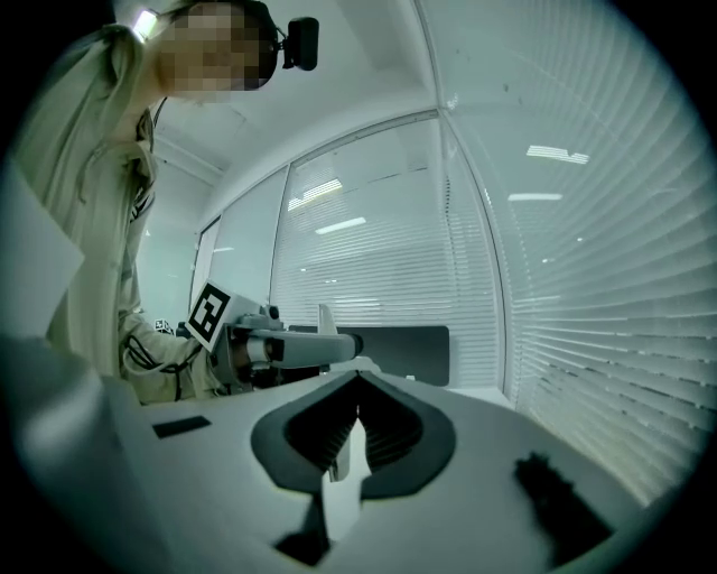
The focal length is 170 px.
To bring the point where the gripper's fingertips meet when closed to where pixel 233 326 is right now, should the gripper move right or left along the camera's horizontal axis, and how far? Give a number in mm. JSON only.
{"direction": "left", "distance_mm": 117}

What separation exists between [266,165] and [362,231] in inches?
68.80

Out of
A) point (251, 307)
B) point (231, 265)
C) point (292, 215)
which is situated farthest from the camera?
point (231, 265)

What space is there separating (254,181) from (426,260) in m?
2.073

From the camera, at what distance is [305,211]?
1082 millimetres

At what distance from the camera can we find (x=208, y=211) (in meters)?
2.226

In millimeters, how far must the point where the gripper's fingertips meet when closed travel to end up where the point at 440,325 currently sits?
611

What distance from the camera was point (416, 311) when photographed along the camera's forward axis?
2.315 feet

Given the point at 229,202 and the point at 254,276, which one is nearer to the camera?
the point at 254,276

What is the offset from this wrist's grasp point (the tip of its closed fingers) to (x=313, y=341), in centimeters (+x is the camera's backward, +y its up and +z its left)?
(-4.4, 0.1, 3.7)

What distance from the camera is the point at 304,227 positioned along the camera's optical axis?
1054 millimetres

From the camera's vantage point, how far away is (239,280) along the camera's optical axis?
4.156 feet

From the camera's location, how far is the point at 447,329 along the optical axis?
1.976 feet

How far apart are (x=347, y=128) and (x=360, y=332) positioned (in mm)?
1608

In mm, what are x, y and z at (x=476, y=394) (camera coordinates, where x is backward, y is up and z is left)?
(-506, -415, -447)

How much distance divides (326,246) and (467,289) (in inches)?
29.66

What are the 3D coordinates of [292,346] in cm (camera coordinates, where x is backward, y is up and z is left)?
(-14.8, -5.8, 6.3)

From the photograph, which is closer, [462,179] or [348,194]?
[462,179]

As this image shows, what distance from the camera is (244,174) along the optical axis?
1.846 meters

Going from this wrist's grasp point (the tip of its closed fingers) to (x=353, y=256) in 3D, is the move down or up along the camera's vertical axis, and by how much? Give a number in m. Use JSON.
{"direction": "up", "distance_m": 0.207}

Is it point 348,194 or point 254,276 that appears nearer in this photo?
point 348,194

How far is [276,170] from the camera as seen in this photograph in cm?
140.3

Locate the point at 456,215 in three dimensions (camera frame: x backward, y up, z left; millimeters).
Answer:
(-705, 331, -457)

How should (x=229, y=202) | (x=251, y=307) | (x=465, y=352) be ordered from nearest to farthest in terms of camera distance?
1. (x=251, y=307)
2. (x=465, y=352)
3. (x=229, y=202)

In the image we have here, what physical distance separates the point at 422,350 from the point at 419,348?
0.052 feet

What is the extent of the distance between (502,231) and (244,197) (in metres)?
2.304

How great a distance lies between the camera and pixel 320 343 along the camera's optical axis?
0.497 feet
